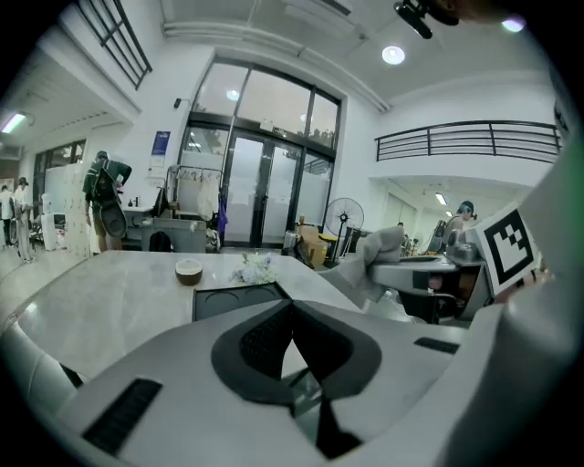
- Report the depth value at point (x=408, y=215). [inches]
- Looks like 183.9 in.
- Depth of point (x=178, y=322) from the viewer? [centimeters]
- 26.2 cm or so.
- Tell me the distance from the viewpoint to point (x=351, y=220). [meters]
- 2.727 m from the camera.
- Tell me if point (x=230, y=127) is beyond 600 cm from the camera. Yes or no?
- no
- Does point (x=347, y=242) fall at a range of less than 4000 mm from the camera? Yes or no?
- yes
